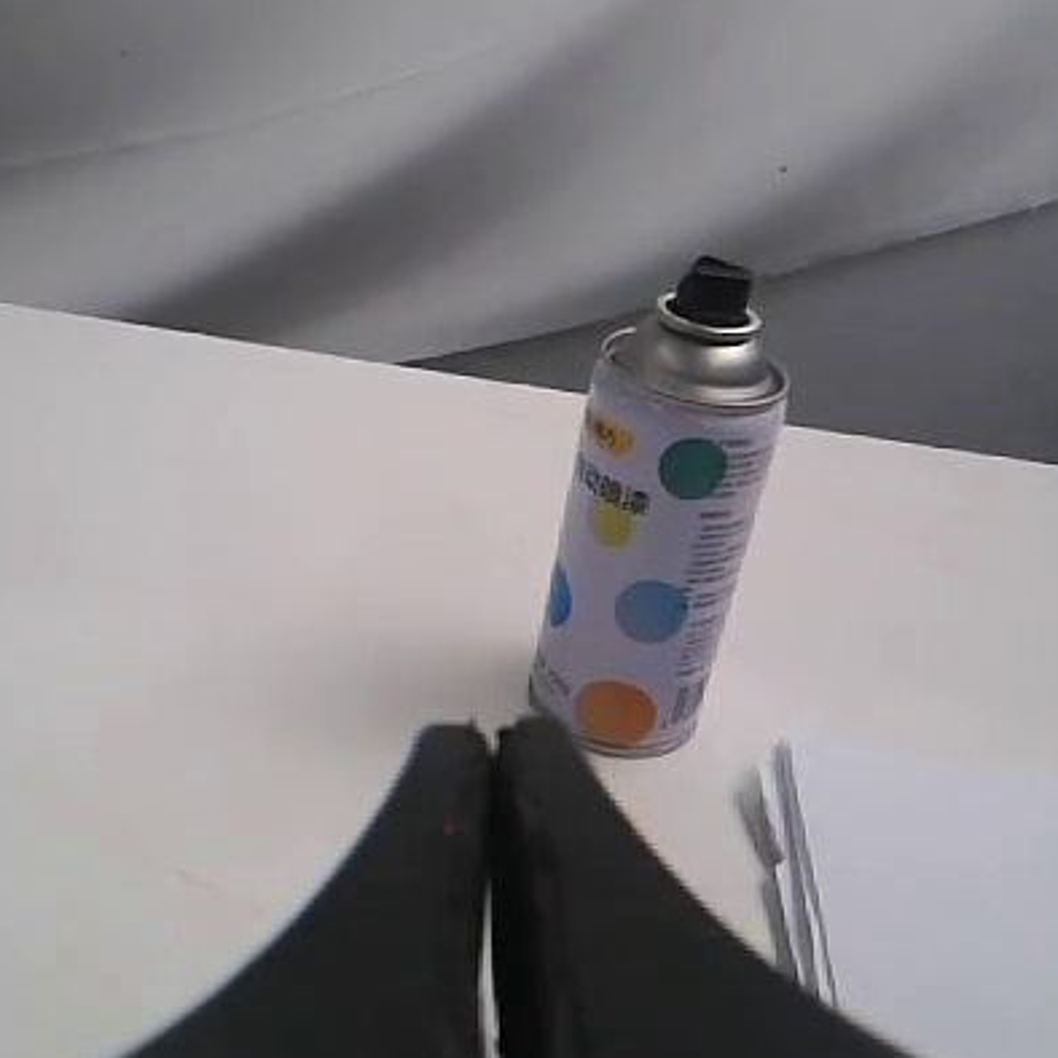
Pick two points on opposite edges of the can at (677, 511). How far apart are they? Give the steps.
Actual size ~ 5.6 cm
Edges: (573, 481), (751, 533)
Apparent size = sqrt((751 - 573)**2 + (533 - 481)**2) = 185 px
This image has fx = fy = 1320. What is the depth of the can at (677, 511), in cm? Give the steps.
Distance from the camera = focal length * actual size / apparent size = 1320 * 5.6 / 185 = 40.0 cm
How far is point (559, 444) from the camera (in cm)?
63.7
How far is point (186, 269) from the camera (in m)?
0.879
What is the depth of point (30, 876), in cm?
36.1
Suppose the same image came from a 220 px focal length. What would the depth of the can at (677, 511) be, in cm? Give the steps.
Distance from the camera = focal length * actual size / apparent size = 220 * 5.6 / 185 = 6.7 cm
